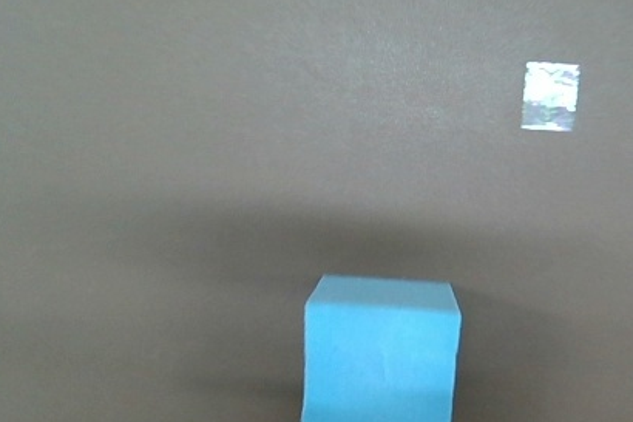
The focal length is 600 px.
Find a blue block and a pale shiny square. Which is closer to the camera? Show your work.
Blue block: pixel (380, 367), depth ≈ 23.3 cm
Pale shiny square: pixel (553, 98), depth ≈ 28.0 cm
Compare the depths: 23.3 < 28.0
Closer to the camera: blue block
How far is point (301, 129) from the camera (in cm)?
28.1
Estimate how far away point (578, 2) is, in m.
0.271
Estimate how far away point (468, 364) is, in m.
0.310
